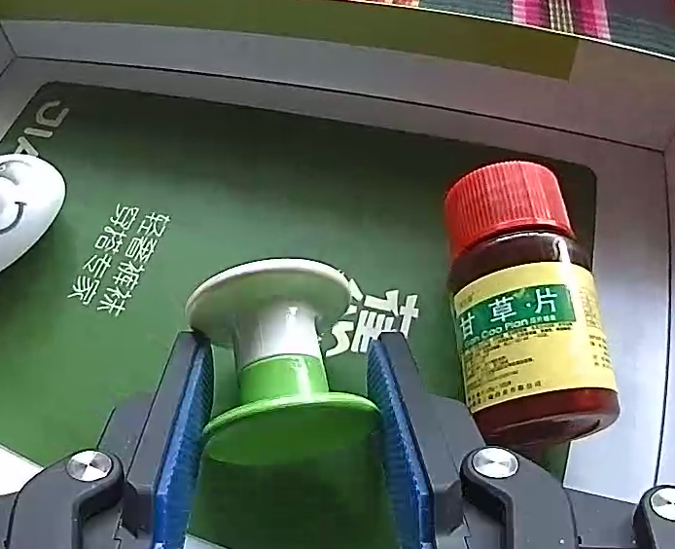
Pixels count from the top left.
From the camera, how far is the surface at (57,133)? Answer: 7.0 in
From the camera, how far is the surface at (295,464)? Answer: 4.9 in
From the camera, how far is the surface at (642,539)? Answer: 2.8 in
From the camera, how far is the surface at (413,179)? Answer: 6.3 in
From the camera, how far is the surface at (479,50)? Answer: 5.8 in
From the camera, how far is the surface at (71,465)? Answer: 3.1 in
